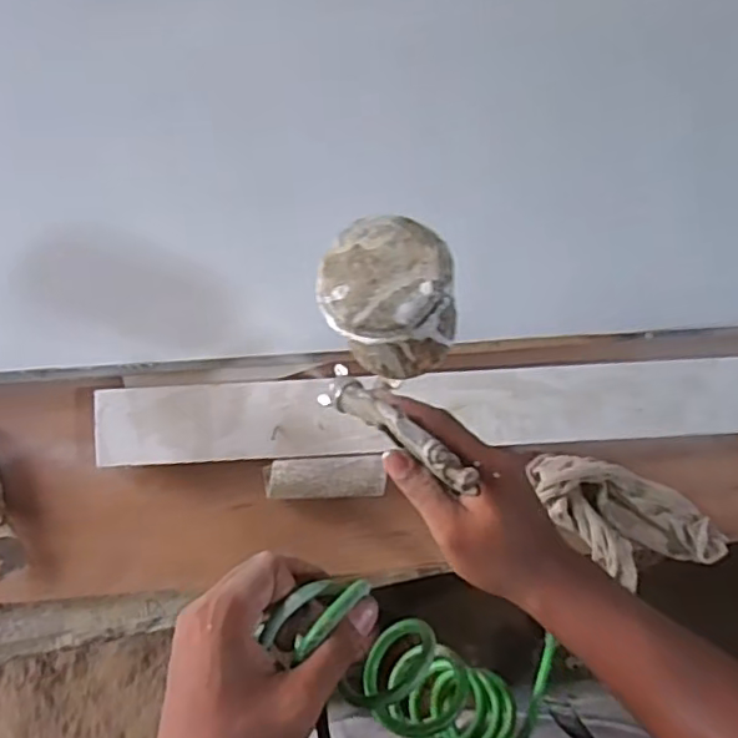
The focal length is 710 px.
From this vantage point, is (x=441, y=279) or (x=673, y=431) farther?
(x=673, y=431)

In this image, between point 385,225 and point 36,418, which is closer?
point 385,225

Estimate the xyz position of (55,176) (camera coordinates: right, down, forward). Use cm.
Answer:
(-31.8, -19.6, 69.5)

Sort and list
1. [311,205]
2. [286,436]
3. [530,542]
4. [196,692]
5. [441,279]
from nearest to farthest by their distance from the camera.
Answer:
1. [196,692]
2. [441,279]
3. [530,542]
4. [286,436]
5. [311,205]

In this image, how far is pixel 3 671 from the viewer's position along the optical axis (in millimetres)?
1286

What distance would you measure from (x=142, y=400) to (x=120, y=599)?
7.15 inches

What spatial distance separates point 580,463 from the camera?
64.1 cm

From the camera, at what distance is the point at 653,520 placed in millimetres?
666

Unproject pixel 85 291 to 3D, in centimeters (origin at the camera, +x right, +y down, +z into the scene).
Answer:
(-27.8, -7.7, 67.7)

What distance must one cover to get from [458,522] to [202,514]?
277 mm

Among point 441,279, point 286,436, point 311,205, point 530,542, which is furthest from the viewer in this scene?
point 311,205

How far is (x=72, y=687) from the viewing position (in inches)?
51.77

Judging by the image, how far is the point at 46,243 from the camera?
691 mm

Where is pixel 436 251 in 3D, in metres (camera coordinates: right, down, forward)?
(0.039, -0.069, 0.409)

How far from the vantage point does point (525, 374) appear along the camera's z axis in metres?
0.647

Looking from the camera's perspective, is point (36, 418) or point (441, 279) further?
point (36, 418)

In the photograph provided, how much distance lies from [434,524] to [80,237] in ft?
1.508

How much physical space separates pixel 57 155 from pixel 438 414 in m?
0.485

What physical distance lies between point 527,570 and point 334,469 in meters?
0.213

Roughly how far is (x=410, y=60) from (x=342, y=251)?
437mm

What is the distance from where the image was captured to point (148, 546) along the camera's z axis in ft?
2.098

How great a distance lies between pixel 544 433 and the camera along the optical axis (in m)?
0.653

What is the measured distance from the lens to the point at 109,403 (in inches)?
24.59
